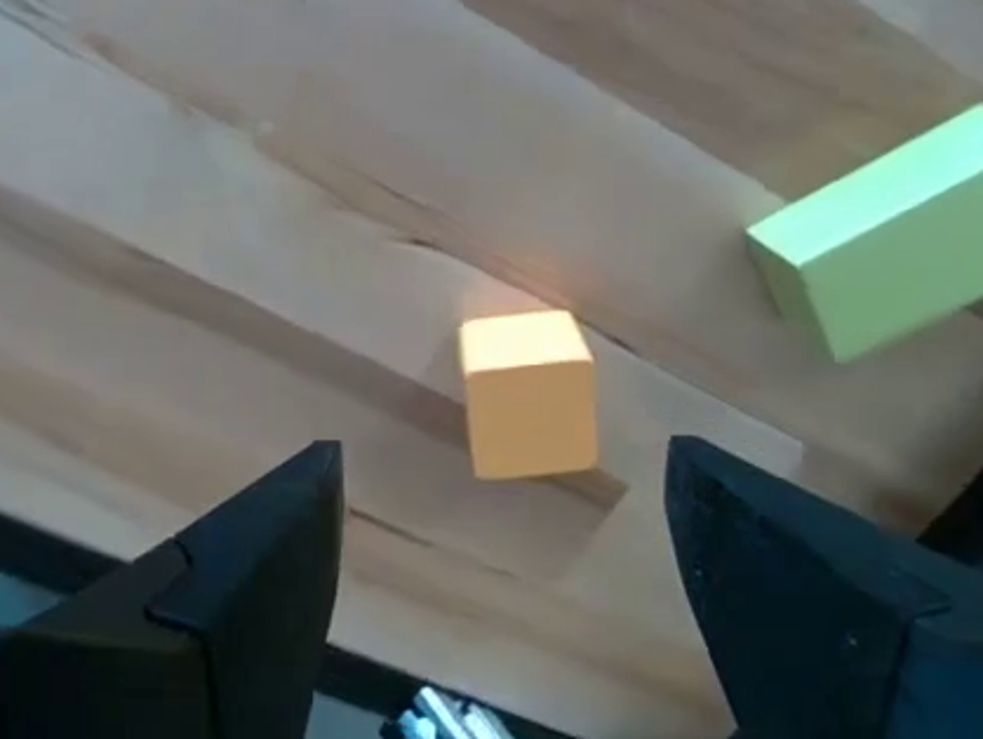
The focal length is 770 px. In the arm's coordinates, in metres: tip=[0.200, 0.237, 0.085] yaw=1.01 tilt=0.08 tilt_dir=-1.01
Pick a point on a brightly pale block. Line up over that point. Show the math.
Brightly pale block: at (527, 358)
Going straight down, the gripper lands at: (497, 258)
Gap right in the picture: about 0.007 m
Gap up in the picture: about -0.015 m
Picture right, in the arm's axes = (cos(yaw), sin(yaw)) = (cos(1.01), sin(1.01)) = (0.532, 0.847)
Picture up, in the arm's axes = (-sin(yaw), cos(yaw)) = (-0.847, 0.532)
Move = gap right * picture right + gap up * picture up = 0.007 * (0.532, 0.847) + (-0.015) * (-0.847, 0.532) = (0.016, -0.002) m
Target = tip + move = (0.200, 0.237) + (0.016, -0.002) = (0.216, 0.235) m
Distance to move = sqrt(0.016^2 + (-0.002)^2) = 0.016 m
Already lined up (within 0.02 m)? 0.016 < 0.02, so yes
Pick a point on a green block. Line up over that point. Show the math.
Green block: at (925, 231)
Going straight down, the gripper lands at: (497, 258)
Gap right in the picture: about 0.091 m
Gap up in the picture: about 0.016 m
Picture right, in the arm's axes = (cos(yaw), sin(yaw)) = (cos(1.01), sin(1.01)) = (0.532, 0.847)
Picture up, in the arm's axes = (-sin(yaw), cos(yaw)) = (-0.847, 0.532)
Move = gap right * picture right + gap up * picture up = 0.091 * (0.532, 0.847) + 0.016 * (-0.847, 0.532) = (0.035, 0.086) m
Target = tip + move = (0.200, 0.237) + (0.035, 0.086) = (0.235, 0.323) m
Distance to move = sqrt(0.035^2 + 0.086^2) = 0.093 m
Already lined up (within 0.02 m)? 0.093 >= 0.02, so no
